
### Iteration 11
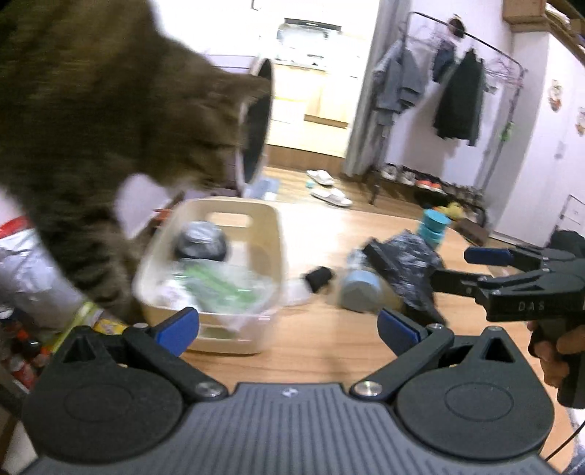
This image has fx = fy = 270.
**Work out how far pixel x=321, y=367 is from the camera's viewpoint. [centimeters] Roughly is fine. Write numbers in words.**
twenty-six centimetres

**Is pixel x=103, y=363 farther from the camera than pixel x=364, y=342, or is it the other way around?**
pixel x=364, y=342

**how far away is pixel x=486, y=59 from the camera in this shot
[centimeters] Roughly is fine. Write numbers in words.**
one hundred twenty-five centimetres

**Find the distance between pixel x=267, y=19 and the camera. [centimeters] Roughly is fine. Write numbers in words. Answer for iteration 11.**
two hundred five centimetres


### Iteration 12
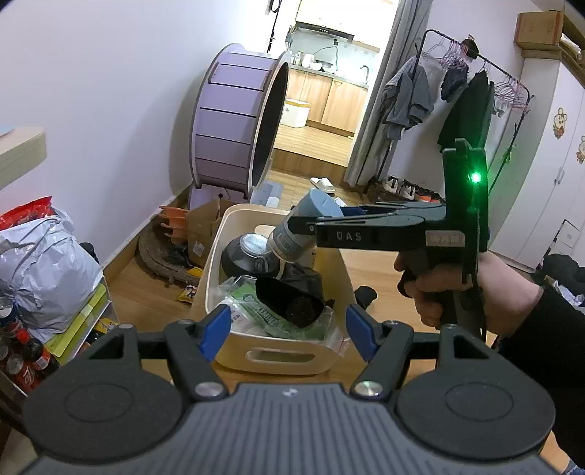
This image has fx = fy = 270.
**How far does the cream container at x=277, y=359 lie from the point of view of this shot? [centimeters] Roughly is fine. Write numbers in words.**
twenty-four centimetres

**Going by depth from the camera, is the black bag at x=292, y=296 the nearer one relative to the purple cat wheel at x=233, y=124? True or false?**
true

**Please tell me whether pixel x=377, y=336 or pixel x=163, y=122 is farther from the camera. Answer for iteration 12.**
pixel x=163, y=122

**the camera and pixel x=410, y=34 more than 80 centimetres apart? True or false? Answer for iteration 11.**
true

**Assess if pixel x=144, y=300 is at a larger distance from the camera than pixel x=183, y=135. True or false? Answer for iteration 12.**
false

